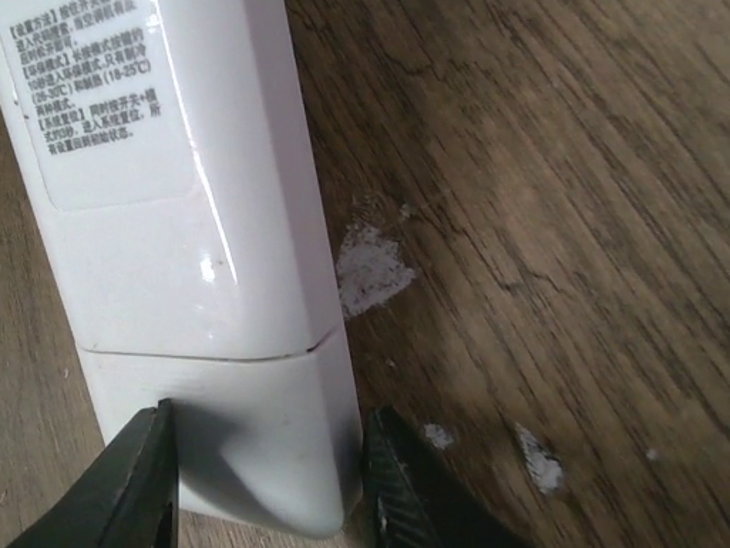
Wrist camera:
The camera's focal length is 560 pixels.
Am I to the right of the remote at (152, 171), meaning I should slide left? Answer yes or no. Yes.
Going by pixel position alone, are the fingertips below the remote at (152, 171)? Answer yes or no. Yes.
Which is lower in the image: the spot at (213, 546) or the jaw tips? The spot at (213, 546).
